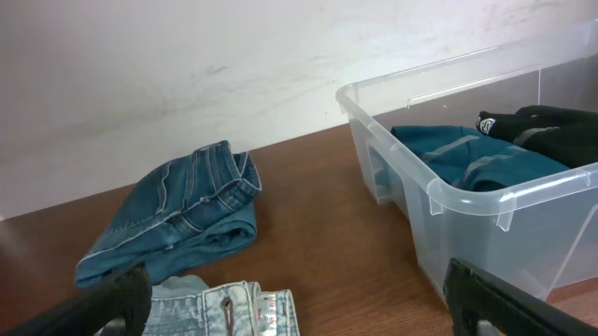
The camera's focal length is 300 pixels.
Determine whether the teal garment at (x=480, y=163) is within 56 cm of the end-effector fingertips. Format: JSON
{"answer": true}

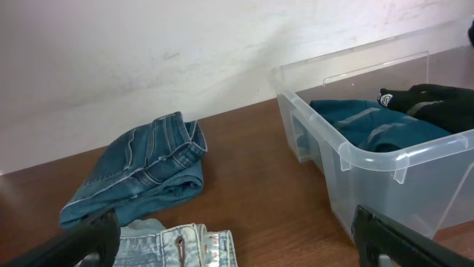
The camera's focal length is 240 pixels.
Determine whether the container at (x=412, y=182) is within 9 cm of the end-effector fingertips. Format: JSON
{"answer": false}

